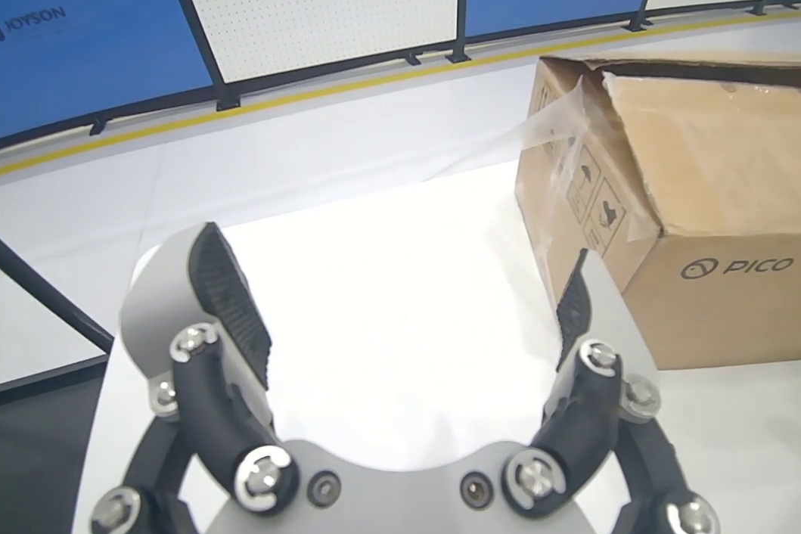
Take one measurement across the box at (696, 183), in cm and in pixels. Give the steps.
Actual span ≈ 23.9 cm
Edge pixels: (696, 53), (696, 366)
Apparent span = 366 - 53 = 313 px
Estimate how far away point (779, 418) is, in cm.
25.0
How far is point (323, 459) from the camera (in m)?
0.063
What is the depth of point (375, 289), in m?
0.365
